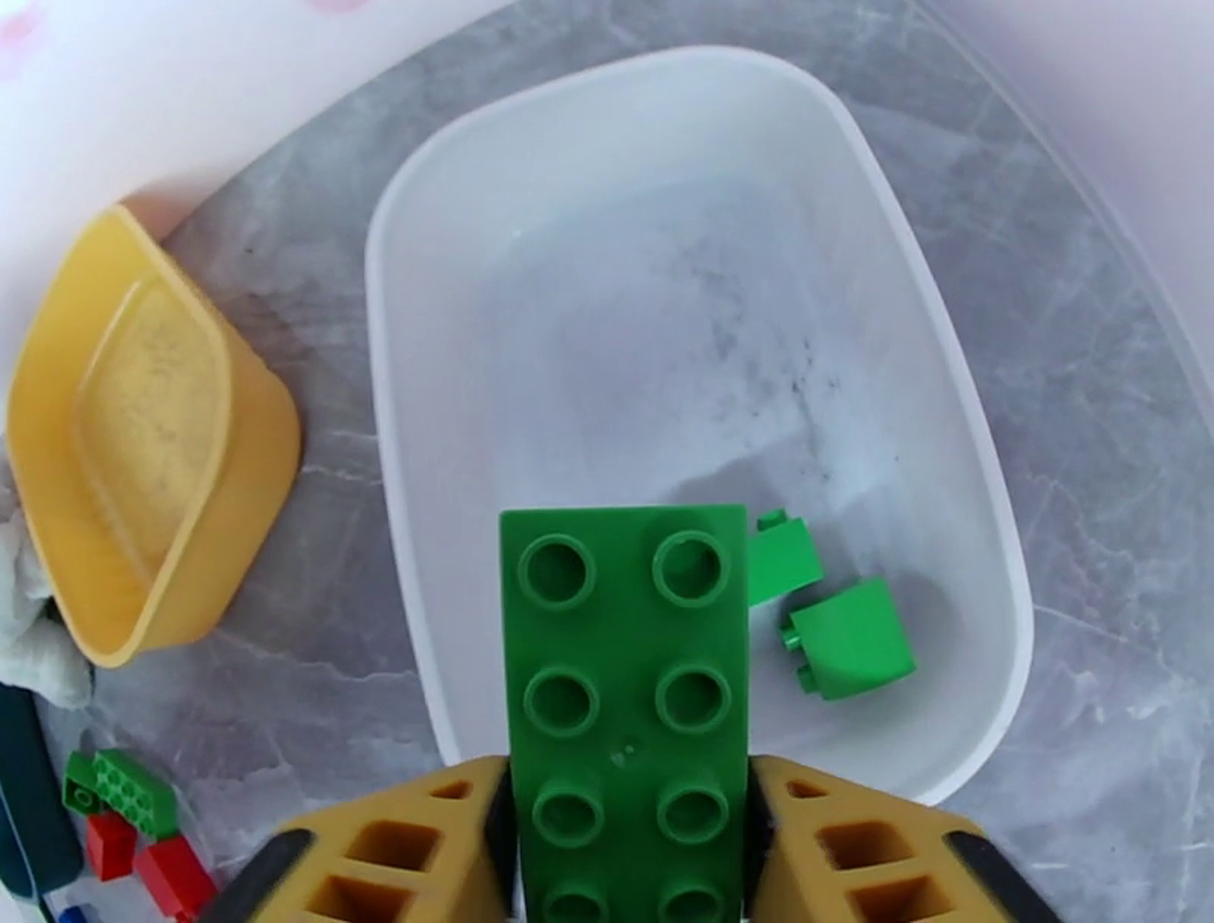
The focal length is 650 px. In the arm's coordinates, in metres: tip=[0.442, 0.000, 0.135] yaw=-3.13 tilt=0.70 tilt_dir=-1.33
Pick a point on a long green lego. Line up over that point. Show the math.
Long green lego: pixel (625, 699)
Spot straight below the gripper: (636, 783)
Gap right in the image ≈ 0.002 m
Gap up in the image ≈ 0.017 m
Image right, in the arm's axes = (cos(yaw), sin(yaw)) = (cos(-3.13), sin(-3.13)) = (-1.000, -0.012)
Image up, in the arm's axes = (-sin(yaw), cos(yaw)) = (0.012, -1.000)
Move = gap right · image right + gap up · image up = 0.002 · (-1.000, -0.012) + 0.017 · (0.012, -1.000) = (-0.002, -0.017) m
New position = tip + move = (0.442, 0.000) + (-0.002, -0.017) = (0.440, -0.017) m
Length of the move = √((-0.002)² + (-0.017)²) = 0.017 m
Lined up before the move (within 0.02 m)? 0.017 < 0.02, so yes
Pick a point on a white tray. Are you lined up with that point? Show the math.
White tray: pixel (425, 454)
Spot straight below the gripper: (636, 783)
Gap right in the image ≈ -0.076 m
Gap up in the image ≈ 0.072 m
Image right, in the arm's axes = (cos(yaw), sin(yaw)) = (cos(-3.13), sin(-3.13)) = (-1.000, -0.012)
Image up, in the arm's axes = (-sin(yaw), cos(yaw)) = (0.012, -1.000)
Move = gap right · image right + gap up · image up = -0.076 · (-1.000, -0.012) + 0.072 · (0.012, -1.000) = (0.077, -0.071) m
New position = tip + move = (0.442, 0.000) + (0.077, -0.071) = (0.519, -0.071) m
Length of the move = √(0.077² + (-0.071)²) = 0.105 m
Lined up (within 0.02 m)? 0.105 ≥ 0.02, so no
